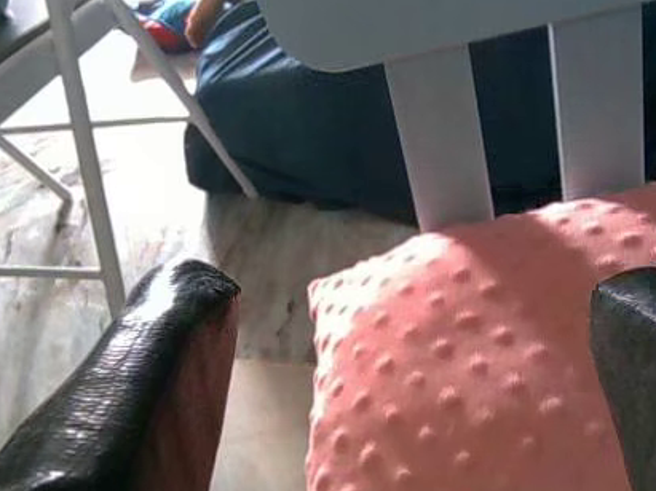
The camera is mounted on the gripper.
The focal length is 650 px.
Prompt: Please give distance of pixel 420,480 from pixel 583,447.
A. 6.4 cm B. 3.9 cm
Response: A. 6.4 cm

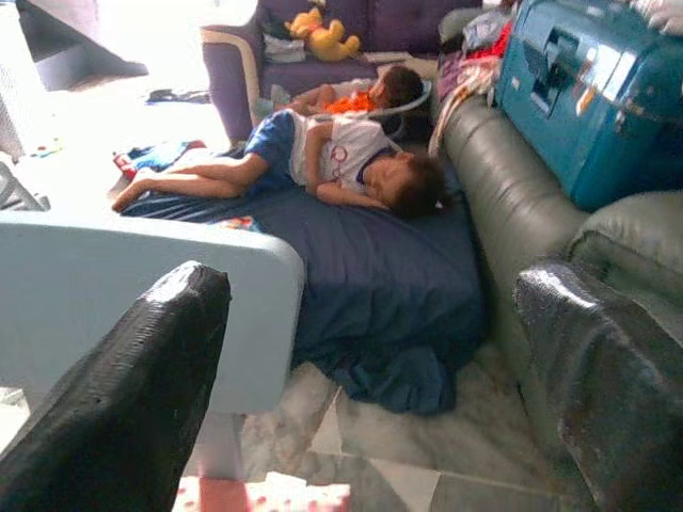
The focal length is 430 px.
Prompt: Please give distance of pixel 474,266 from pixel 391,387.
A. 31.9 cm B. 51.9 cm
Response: A. 31.9 cm

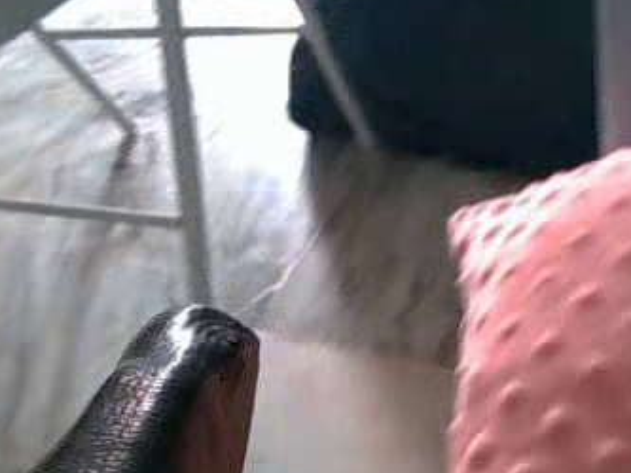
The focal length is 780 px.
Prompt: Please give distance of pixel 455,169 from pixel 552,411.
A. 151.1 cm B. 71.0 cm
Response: B. 71.0 cm

